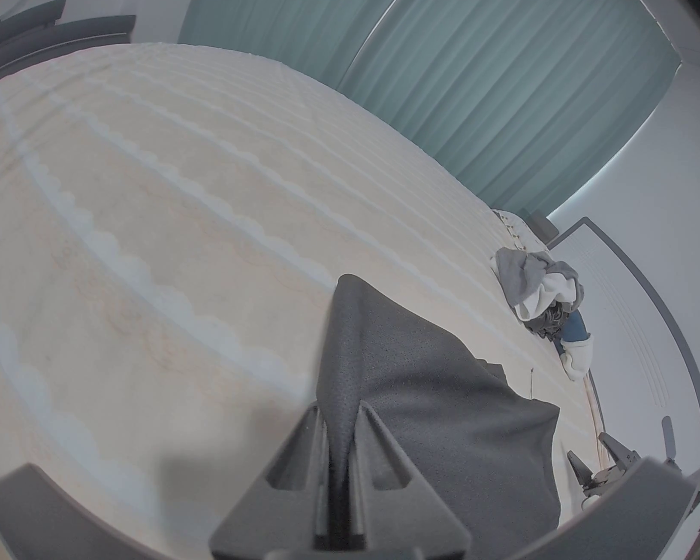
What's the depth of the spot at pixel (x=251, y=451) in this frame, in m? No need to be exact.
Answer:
0.07 metres.
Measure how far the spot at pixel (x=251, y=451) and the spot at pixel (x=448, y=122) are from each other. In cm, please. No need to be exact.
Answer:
168 centimetres.
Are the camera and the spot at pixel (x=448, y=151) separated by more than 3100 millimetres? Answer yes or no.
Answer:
No.
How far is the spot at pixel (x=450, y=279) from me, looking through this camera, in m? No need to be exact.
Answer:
0.27 metres.
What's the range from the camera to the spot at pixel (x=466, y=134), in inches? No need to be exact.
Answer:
47 inches.
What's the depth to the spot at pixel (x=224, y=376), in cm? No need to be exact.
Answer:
9 centimetres.
